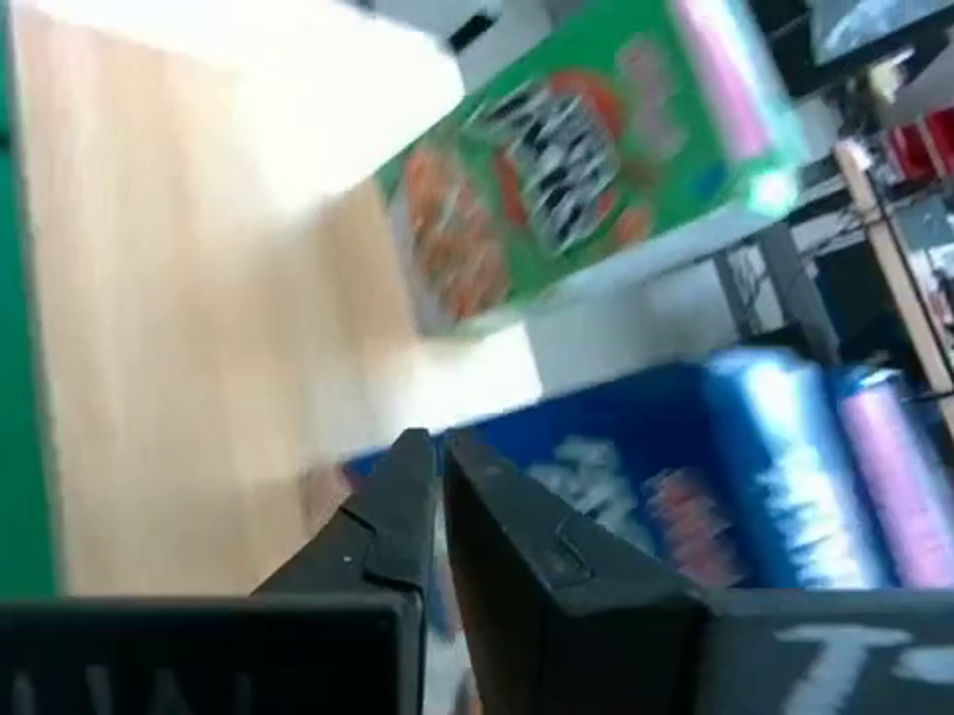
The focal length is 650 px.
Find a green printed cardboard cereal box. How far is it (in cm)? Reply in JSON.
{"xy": [627, 136], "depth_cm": 18.0}
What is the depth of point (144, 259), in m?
0.178
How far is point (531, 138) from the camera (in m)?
0.201
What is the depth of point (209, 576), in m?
0.164
